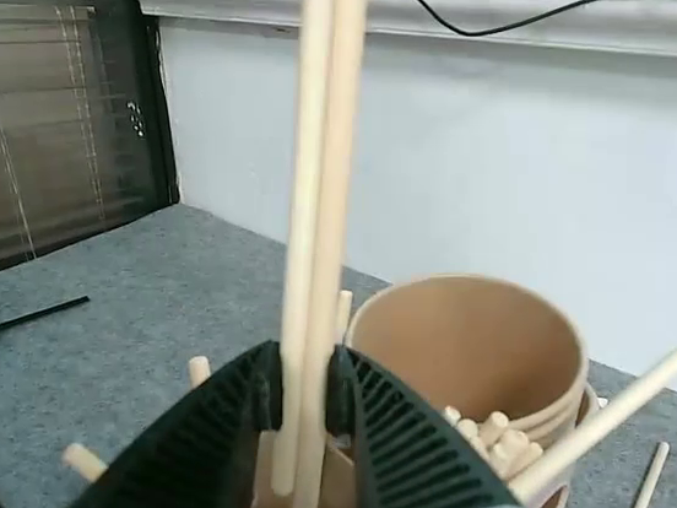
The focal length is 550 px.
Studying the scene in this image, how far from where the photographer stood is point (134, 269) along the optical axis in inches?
22.62

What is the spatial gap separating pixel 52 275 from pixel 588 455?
50.6 cm

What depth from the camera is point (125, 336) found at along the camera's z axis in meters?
0.471

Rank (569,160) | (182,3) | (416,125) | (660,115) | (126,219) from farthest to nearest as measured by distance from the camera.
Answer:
1. (126,219)
2. (182,3)
3. (416,125)
4. (569,160)
5. (660,115)

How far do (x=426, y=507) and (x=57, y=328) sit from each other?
1.559 feet

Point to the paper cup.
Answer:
(467,328)

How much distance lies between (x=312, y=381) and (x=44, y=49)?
24.07 inches

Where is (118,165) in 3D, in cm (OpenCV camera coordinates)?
(-27.3, -11.0, 69.1)

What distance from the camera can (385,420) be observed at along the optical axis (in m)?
0.100

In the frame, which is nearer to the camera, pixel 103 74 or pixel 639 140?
pixel 639 140

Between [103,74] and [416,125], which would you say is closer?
[416,125]

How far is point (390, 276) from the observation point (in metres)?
0.571

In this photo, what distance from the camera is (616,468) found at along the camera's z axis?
1.153 feet

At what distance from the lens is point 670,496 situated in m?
0.332

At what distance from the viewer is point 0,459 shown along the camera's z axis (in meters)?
0.353

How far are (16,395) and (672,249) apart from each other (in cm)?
47.8

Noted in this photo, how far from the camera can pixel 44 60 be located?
59.6cm

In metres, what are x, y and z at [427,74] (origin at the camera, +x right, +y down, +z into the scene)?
(0.075, -0.151, 0.465)
